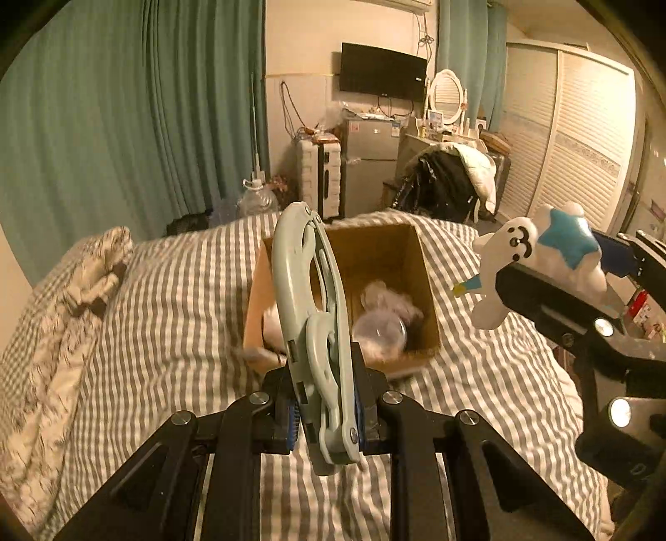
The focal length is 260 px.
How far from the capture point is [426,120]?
1662 millimetres

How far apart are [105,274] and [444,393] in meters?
0.623

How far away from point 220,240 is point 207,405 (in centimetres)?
30.1

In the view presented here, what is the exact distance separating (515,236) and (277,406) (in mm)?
115

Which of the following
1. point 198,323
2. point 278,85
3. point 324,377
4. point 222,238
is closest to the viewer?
point 324,377

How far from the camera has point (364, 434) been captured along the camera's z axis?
6.9 centimetres

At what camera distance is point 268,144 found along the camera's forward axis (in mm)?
1808

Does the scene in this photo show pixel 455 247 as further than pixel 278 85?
No

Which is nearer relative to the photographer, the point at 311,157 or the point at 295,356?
the point at 295,356

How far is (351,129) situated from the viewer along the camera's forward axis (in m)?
1.487

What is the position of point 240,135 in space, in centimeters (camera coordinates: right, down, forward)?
(-66.5, -120.7, 173.9)

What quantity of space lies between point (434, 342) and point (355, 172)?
168.0 centimetres

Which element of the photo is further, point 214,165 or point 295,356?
point 214,165

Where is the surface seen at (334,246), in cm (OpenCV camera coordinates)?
(1.6, -5.7, 37.5)

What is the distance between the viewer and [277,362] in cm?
26.2

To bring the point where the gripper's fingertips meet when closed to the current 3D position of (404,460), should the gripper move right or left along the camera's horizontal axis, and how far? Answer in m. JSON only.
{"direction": "right", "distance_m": 0.022}

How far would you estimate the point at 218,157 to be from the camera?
70.29 inches

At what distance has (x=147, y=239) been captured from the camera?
4.726ft

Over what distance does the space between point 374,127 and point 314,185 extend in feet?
1.965

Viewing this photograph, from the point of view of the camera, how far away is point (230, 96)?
59.25 inches

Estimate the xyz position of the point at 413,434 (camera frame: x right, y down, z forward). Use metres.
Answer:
(0.027, 0.044, 0.063)

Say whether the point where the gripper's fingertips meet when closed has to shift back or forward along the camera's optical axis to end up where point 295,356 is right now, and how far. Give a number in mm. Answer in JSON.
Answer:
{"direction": "back", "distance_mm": 48}

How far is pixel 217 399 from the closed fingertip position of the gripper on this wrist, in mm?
223

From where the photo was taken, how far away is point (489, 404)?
0.770 feet

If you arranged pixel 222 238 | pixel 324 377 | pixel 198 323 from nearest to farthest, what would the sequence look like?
pixel 324 377
pixel 198 323
pixel 222 238

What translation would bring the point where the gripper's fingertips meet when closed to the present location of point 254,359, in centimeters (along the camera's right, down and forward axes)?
(-7.3, 4.4, 12.5)

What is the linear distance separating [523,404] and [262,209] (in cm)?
154.7
